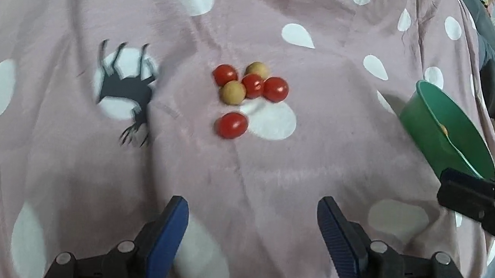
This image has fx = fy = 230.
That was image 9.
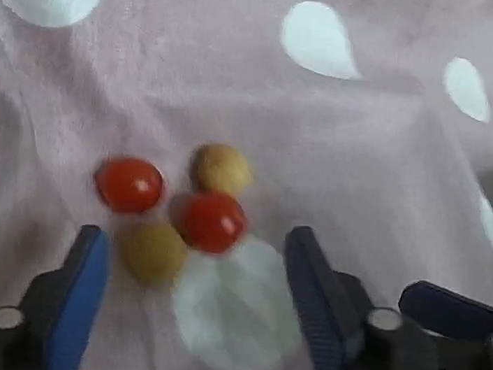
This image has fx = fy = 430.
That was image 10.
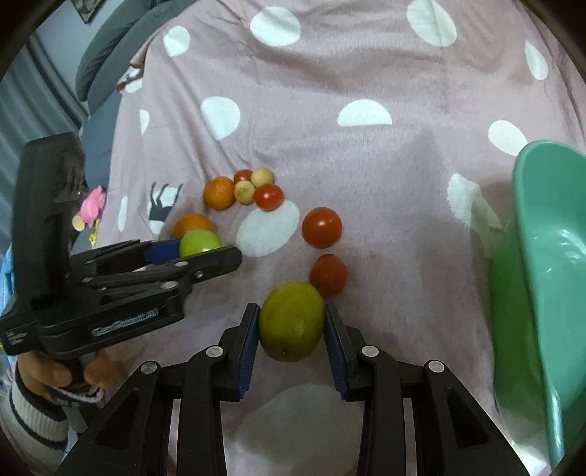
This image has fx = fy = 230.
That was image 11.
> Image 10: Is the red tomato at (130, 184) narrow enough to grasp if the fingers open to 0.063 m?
Yes.
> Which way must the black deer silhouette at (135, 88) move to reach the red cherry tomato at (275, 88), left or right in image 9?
right
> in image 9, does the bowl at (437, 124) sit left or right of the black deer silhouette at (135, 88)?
right
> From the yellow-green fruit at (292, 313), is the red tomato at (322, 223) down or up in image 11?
up
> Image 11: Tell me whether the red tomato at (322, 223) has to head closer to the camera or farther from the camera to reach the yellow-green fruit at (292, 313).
closer
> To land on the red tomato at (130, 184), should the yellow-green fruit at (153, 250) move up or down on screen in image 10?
up
